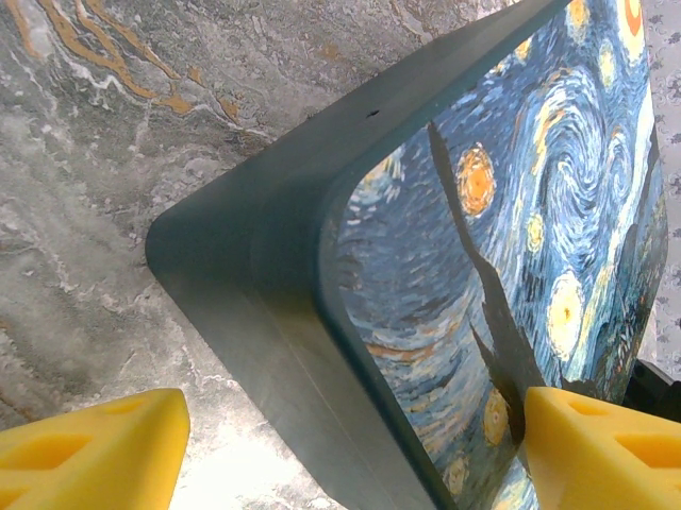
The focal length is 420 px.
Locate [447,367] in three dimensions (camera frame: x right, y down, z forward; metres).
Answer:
(0.017, 0.019, 0.071)

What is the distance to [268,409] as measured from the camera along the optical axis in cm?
11.6

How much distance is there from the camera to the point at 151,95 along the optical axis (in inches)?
4.27

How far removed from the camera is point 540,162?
0.305 ft

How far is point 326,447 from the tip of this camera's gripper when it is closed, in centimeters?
1.3

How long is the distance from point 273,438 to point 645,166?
0.546 ft

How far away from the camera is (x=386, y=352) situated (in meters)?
0.06

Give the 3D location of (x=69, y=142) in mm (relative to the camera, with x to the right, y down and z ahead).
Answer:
(-65, -26, 97)

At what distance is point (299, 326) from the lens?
0.201 ft

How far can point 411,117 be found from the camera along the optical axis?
0.07 meters

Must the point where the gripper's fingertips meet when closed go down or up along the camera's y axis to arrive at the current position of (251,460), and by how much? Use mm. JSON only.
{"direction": "down", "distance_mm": 30}

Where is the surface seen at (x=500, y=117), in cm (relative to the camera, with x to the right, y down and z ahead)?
(3.0, -2.7, 8.1)

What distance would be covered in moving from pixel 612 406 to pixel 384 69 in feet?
0.47

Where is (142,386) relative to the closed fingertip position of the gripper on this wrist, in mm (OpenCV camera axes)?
(-55, -1, 15)

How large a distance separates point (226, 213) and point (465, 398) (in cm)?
5.5

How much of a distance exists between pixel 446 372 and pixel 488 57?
2.32 inches

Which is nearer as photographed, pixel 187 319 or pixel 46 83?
pixel 46 83

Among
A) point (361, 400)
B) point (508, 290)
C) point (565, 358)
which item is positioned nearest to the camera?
point (361, 400)

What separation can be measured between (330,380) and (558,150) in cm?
7.7

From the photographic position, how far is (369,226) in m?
0.06

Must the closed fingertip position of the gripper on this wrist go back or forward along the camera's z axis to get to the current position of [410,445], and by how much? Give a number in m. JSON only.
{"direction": "back", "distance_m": 0.027}

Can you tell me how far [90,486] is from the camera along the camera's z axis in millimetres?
61

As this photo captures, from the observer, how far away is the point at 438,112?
68 mm

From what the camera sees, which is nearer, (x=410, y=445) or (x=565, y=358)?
(x=410, y=445)

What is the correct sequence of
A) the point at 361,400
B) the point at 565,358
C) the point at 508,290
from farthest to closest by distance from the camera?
the point at 565,358, the point at 508,290, the point at 361,400

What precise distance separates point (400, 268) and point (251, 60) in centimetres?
9.7
